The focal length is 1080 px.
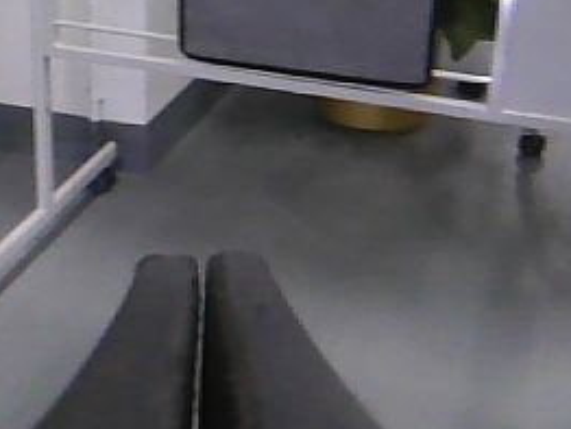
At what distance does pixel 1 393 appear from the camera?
64.19 inches

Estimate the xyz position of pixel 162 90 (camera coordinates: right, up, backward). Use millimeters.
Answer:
(-263, 263, -2285)

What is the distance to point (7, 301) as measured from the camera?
1.843m

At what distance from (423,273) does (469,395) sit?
0.343 meters

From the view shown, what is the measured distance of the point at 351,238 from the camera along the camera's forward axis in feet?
6.869

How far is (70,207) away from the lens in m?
2.122

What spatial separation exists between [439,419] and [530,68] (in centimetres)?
52.3

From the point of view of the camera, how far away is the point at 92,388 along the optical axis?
0.090m

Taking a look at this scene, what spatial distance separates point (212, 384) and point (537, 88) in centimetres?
154.5

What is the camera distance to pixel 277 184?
7.479ft

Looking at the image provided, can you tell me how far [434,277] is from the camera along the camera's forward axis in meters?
1.984

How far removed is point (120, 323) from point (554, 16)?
1.516 meters

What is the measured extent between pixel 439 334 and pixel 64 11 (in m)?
0.959

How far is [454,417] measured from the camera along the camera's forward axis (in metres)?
1.648

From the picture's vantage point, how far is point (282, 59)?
167.4cm

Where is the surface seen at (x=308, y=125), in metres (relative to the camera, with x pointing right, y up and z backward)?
(0.054, 0.210, -2.560)

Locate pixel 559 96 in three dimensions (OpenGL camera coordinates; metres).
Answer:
(0.393, 0.171, -1.588)
